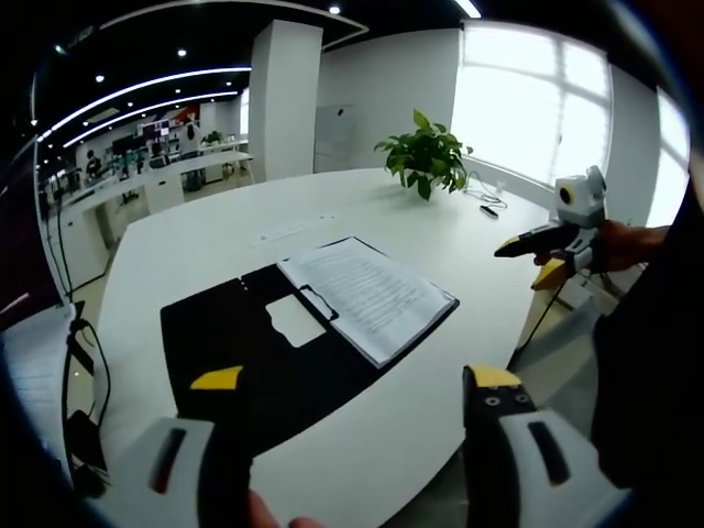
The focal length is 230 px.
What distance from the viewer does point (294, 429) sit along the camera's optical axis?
211mm

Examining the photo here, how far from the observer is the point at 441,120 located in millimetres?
2103

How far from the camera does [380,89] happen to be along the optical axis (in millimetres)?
2402

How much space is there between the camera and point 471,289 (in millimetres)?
454

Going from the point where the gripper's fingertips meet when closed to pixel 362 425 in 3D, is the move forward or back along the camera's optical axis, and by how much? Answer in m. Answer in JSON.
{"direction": "forward", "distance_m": 0.110}

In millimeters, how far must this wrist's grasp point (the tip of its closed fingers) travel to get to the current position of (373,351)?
201

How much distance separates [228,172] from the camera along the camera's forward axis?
4.33m

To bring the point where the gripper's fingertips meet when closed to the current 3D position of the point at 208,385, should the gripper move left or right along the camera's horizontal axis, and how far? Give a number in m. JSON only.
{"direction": "left", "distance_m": 0.066}

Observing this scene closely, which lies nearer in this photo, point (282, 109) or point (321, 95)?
point (282, 109)

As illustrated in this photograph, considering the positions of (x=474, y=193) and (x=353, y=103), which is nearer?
(x=474, y=193)

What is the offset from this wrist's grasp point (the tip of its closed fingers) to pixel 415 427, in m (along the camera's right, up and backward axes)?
(0.069, -0.138, -0.106)

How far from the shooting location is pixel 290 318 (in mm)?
358

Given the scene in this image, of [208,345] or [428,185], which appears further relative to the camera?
[428,185]

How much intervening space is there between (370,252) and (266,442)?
432 mm

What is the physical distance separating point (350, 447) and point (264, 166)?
2981 mm

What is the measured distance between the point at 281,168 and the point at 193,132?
2344 mm

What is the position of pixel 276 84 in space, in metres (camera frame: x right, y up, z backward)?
(-0.926, 2.133, -2.018)

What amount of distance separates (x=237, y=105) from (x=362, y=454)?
838.3 cm

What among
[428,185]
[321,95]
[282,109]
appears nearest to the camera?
[428,185]

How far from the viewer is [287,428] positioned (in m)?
0.21

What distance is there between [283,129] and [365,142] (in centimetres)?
113.5

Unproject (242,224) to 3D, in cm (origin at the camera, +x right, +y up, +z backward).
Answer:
(-33.9, 11.9, -63.7)

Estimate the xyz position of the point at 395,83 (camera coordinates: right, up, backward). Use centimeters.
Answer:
(51.1, 227.9, -223.1)

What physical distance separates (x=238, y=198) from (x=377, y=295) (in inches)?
30.02

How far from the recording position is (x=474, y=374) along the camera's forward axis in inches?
3.59

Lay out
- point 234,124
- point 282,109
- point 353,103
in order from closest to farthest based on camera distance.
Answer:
point 282,109 < point 353,103 < point 234,124

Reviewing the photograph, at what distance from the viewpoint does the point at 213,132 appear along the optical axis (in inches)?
163.36
